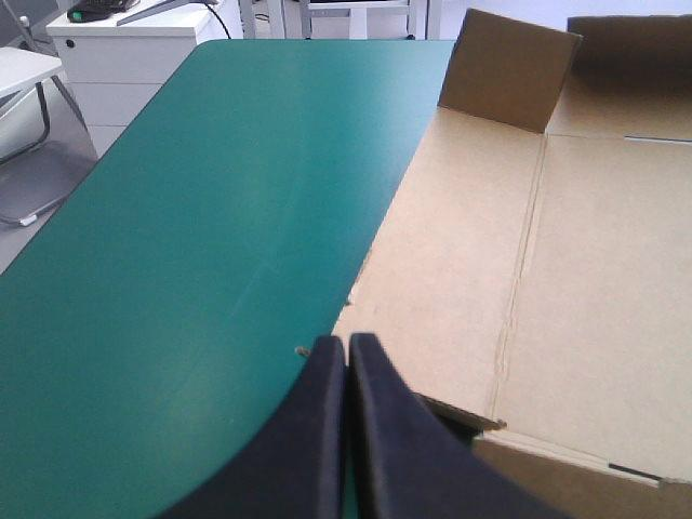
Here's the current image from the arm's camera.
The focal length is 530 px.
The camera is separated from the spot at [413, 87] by 619 millimeters.
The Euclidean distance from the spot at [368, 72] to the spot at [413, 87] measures 66 millimeters.
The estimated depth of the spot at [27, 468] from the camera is 286 millimeters.
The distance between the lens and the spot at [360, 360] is 102 millimeters.
